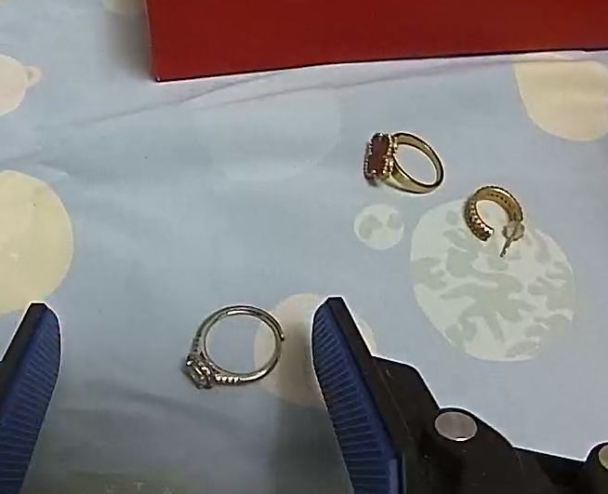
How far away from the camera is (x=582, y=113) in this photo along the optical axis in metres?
0.194

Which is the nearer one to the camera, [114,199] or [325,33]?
[114,199]

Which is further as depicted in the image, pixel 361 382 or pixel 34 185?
pixel 34 185

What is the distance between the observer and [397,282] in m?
0.151

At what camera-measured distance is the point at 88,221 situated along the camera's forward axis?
0.148m

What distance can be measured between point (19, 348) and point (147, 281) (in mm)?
49

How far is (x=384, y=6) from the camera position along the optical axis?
17.1cm

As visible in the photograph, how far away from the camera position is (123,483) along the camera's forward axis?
0.117 m

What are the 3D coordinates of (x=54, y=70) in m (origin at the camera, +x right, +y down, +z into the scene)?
(-0.083, -0.059, 0.174)

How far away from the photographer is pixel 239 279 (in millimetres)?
146

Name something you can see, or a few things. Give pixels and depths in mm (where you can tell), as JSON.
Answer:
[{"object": "silver ring", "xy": [234, 348]}, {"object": "red box", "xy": [419, 6], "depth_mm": 174}, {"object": "gold hoop earring", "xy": [492, 213]}, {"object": "red stone", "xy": [403, 159], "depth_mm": 171}]

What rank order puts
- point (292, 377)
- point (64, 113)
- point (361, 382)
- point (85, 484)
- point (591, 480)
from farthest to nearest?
point (64, 113), point (292, 377), point (85, 484), point (361, 382), point (591, 480)

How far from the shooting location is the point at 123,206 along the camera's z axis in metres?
0.152

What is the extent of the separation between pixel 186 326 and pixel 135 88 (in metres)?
0.082

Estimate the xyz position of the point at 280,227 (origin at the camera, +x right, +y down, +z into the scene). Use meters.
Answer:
(-0.006, -0.005, 0.155)

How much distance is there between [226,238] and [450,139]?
7.9 centimetres

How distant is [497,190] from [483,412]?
0.069 meters

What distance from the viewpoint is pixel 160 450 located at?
4.79 inches
